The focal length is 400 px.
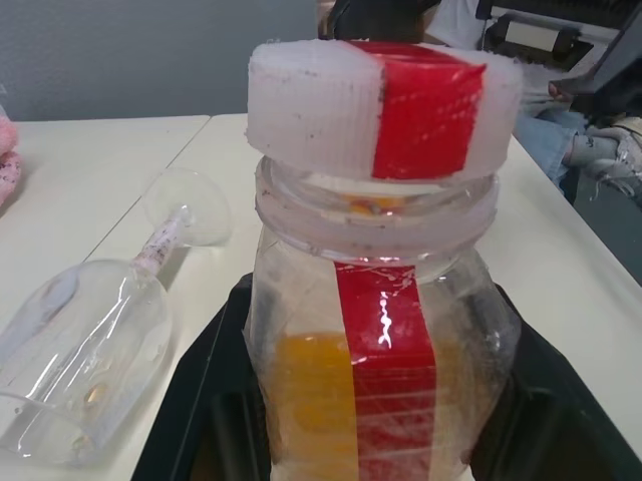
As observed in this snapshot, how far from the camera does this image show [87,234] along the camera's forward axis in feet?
1.184

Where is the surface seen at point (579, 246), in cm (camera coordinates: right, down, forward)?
(19.9, 0.3, 30.7)

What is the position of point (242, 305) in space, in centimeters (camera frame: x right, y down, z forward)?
(-1.5, 1.2, 7.3)

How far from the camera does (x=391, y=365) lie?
2.23 inches

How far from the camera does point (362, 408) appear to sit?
2.32 inches

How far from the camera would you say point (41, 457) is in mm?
193

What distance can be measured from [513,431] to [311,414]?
31 mm

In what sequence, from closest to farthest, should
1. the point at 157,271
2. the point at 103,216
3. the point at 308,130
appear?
1. the point at 308,130
2. the point at 157,271
3. the point at 103,216

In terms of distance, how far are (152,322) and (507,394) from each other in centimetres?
21.7

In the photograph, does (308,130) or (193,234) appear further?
(193,234)

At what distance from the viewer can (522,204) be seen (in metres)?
0.359

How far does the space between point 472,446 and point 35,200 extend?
1.630 ft

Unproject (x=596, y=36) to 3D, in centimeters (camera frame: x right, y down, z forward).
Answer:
(8.6, -6.5, 12.4)

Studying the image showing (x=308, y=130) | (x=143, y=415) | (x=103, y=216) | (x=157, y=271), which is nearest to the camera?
(x=308, y=130)

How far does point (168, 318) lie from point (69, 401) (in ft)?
0.210

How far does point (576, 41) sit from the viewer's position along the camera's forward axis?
12.8 centimetres

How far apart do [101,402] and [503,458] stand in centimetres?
21.2

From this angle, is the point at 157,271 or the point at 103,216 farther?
the point at 103,216

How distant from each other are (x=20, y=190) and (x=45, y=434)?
35.3cm

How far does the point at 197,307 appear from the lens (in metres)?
0.274

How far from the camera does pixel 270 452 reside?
0.067 meters

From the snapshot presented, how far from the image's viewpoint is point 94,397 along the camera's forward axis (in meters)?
0.207

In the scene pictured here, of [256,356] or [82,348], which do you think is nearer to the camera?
[256,356]
